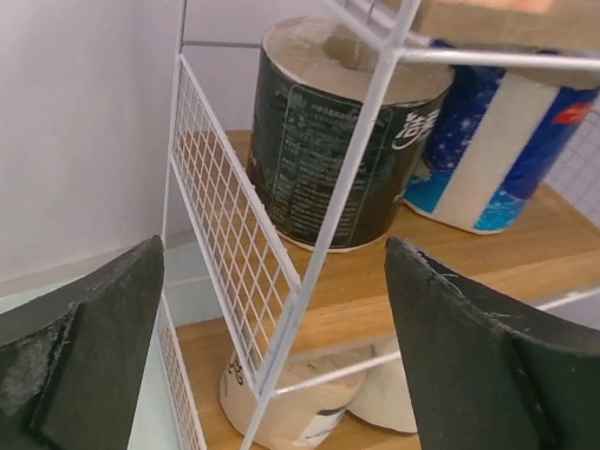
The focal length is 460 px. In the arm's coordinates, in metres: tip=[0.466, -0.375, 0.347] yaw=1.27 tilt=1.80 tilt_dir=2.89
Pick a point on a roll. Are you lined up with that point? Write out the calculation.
Roll: at (317, 67)
Going straight down, the gripper lands at: (235, 383)
Error right in the image: about 0.017 m
Error up in the image: about 0.108 m
Image right, in the arm's axes = (cos(yaw), sin(yaw)) = (cos(1.27), sin(1.27)) = (0.296, 0.955)
Image up, in the arm's axes = (-sin(yaw), cos(yaw)) = (-0.955, 0.296)
Move = error right * image right + error up * image up = 0.017 * (0.296, 0.955) + 0.108 * (-0.955, 0.296) = (-0.098, 0.048) m
New position = tip + move = (0.466, -0.375) + (-0.098, 0.048) = (0.368, -0.327) m
Distance to move = sqrt((-0.098)^2 + 0.048^2) = 0.109 m
Lined up (within 0.02 m)? 0.109 >= 0.02, so no
